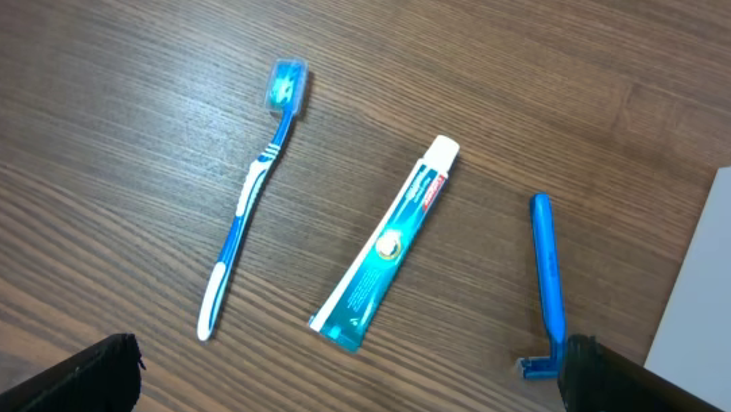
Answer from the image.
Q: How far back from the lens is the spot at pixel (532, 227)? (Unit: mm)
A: 286
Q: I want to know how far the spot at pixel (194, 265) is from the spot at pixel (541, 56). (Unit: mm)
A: 269
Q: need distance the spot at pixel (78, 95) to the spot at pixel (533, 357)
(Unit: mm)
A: 341
